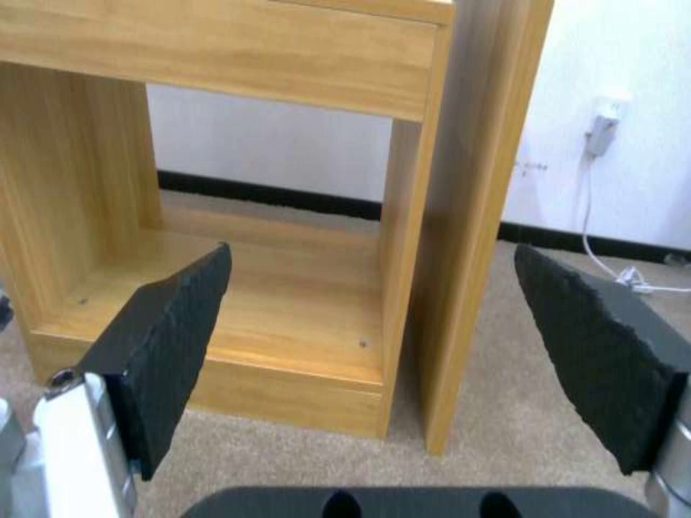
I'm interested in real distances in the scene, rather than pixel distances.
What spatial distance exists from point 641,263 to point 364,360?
104.5 cm

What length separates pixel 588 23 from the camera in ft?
2.85

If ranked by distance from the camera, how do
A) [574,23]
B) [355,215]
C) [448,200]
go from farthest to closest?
[355,215] > [574,23] > [448,200]

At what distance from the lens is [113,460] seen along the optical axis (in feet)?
0.21

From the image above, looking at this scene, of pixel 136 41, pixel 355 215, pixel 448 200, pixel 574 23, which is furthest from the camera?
pixel 355 215

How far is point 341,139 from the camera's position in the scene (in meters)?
1.06

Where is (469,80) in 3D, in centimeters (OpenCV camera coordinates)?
(17.5, -18.8, 48.6)

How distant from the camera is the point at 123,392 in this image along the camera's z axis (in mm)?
67

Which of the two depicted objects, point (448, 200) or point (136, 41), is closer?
point (136, 41)

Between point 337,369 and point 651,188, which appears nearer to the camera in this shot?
point 337,369

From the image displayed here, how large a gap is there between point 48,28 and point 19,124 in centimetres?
18.6

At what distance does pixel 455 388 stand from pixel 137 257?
634 millimetres

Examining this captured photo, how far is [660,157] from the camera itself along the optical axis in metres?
0.97

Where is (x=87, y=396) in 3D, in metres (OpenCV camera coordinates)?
(-0.047, 0.019, 0.063)

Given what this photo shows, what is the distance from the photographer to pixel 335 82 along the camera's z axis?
372mm

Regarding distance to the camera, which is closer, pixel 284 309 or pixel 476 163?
pixel 476 163

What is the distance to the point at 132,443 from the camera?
2.77 inches

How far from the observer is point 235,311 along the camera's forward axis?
622mm

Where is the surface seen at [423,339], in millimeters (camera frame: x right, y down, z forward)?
(145, 113, 647)

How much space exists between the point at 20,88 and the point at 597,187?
1.31 meters

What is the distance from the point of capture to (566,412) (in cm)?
66.3

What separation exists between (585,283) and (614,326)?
13mm

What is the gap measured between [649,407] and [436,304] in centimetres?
49.7
